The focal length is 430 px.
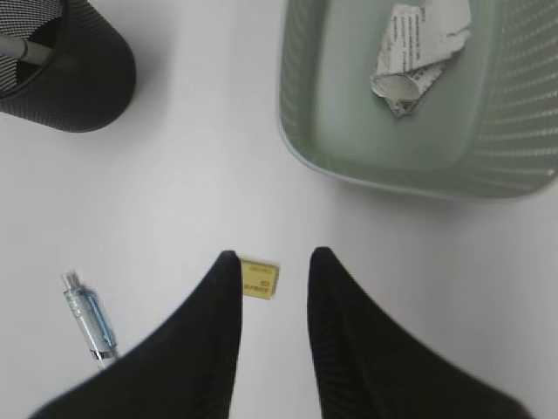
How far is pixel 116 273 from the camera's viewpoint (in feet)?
0.94

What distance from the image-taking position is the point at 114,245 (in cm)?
28.6

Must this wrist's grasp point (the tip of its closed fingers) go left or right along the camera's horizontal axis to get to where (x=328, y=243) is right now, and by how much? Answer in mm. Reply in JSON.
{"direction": "right", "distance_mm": 33}

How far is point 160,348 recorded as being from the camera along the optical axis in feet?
0.24

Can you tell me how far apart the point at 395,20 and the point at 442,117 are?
0.232ft

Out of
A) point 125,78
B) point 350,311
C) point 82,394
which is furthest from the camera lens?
point 125,78

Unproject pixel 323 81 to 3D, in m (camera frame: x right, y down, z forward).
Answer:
(0.029, -0.075, 0.288)

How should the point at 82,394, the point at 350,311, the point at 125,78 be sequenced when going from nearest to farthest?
1. the point at 82,394
2. the point at 350,311
3. the point at 125,78

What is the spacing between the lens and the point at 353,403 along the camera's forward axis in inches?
2.65

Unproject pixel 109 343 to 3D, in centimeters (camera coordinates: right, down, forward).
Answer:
(-11.2, 9.8, 28.1)

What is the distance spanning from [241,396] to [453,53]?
0.26 meters

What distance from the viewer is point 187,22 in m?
0.28

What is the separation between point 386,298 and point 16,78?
0.878 feet

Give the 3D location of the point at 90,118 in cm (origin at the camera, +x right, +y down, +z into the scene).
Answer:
(-11.7, -4.6, 26.4)

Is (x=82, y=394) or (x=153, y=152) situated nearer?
(x=82, y=394)

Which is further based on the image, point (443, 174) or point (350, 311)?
point (443, 174)

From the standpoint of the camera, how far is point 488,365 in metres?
0.29

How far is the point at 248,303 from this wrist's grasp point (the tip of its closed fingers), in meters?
0.17

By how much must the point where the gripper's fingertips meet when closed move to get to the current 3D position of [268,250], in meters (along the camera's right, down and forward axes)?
(-0.007, 0.012, 0.165)

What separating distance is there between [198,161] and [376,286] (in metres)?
0.14

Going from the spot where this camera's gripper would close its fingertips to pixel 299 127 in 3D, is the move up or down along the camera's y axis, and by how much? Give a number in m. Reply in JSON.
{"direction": "up", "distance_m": 0.066}

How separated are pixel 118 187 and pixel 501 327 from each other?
271 mm

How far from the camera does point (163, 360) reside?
7.0cm

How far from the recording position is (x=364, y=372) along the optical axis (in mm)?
66

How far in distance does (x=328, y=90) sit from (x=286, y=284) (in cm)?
13.3

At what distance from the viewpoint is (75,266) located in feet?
0.94
